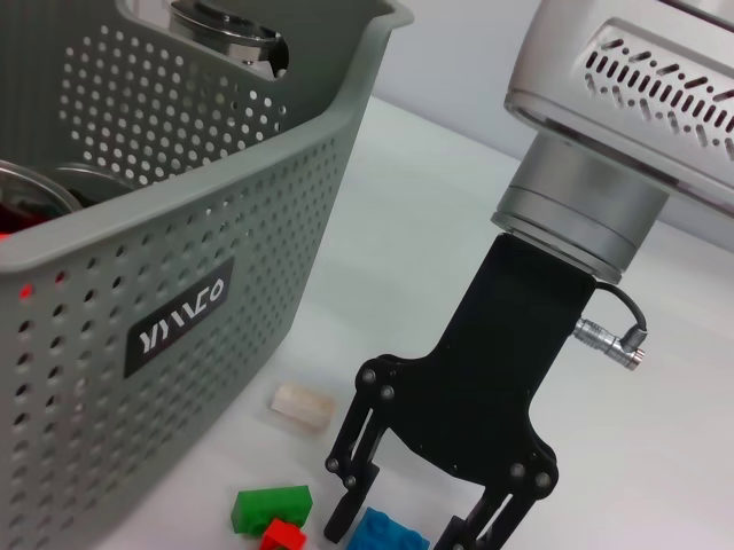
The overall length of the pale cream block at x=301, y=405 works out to 3.1 centimetres.
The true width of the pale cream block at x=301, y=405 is 1.8 centimetres.
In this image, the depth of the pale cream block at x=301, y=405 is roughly 35.1 centimetres.
